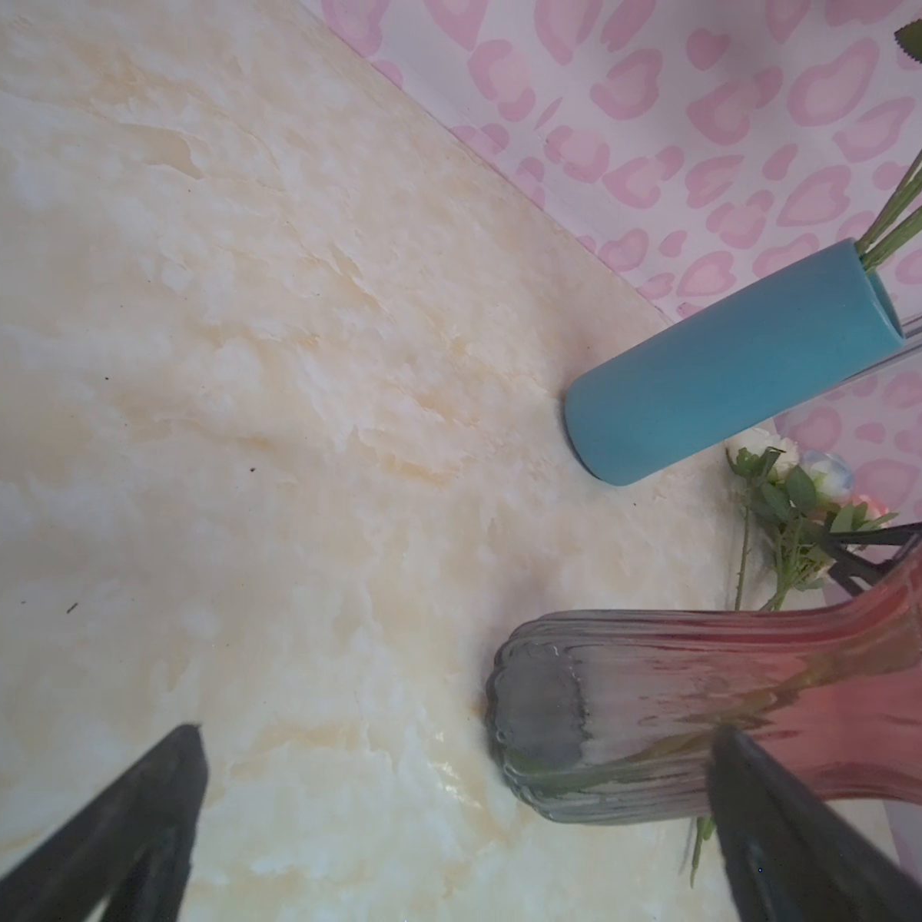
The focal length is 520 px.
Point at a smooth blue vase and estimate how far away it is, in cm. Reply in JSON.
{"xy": [805, 328], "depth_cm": 31.4}
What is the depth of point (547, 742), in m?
0.259
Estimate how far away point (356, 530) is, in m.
0.283
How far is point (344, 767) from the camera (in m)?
0.236
